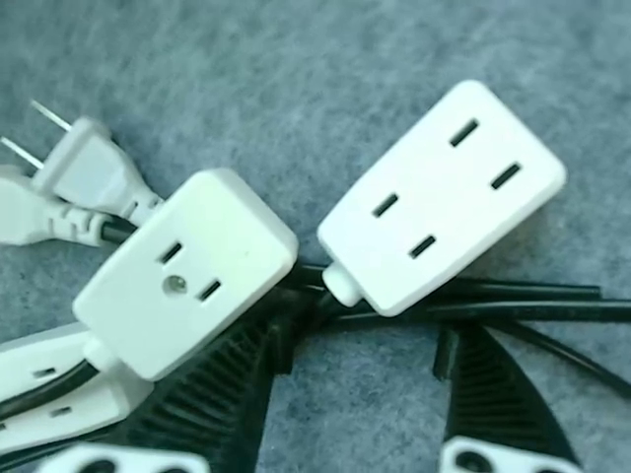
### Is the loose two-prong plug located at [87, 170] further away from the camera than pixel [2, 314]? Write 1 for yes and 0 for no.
0

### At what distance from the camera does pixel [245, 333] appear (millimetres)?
Roughly 112 millimetres

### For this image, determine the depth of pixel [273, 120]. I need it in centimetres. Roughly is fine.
Roughly 15 centimetres

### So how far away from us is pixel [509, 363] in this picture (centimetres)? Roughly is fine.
Roughly 10 centimetres

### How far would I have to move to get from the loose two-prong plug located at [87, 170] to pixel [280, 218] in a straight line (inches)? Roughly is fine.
Roughly 3 inches

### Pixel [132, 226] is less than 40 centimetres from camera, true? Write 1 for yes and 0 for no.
1

